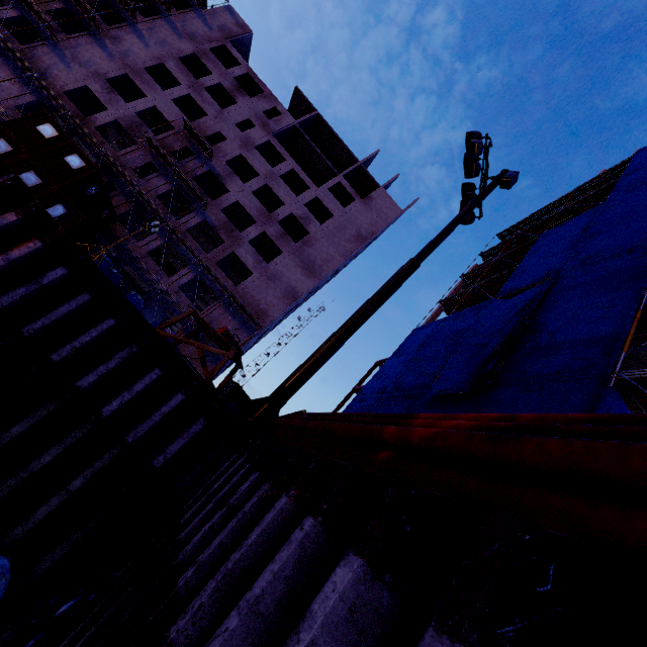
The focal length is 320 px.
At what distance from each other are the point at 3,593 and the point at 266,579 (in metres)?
4.08

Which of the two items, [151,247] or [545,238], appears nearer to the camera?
[545,238]

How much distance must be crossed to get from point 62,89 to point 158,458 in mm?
39398

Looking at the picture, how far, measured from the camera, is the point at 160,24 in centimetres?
3428

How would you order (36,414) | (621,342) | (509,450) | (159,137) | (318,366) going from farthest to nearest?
1. (159,137)
2. (621,342)
3. (318,366)
4. (36,414)
5. (509,450)

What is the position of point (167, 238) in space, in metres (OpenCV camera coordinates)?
(-14.00, -7.66, 29.00)

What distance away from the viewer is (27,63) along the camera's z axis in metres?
28.3

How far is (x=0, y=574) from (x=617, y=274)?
18.1 m

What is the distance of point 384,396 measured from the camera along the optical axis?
63.8 ft

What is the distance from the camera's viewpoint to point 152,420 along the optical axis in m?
4.64

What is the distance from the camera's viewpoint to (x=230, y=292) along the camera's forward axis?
92.4 ft

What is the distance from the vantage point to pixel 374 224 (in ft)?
126

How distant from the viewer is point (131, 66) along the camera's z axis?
31.9m

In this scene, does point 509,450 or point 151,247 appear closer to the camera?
point 509,450

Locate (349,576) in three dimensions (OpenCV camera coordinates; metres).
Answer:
(0.09, 0.92, 1.17)

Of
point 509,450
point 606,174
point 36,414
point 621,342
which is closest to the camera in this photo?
point 509,450

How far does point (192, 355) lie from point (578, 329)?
1014 inches

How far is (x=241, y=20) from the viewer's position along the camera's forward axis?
1518 inches

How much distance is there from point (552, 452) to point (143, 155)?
37.5 m

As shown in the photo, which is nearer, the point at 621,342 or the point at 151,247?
the point at 621,342

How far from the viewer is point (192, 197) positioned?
30828 millimetres

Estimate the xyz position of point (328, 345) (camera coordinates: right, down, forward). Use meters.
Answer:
(0.09, 0.45, 6.75)

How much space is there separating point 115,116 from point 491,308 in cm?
3612
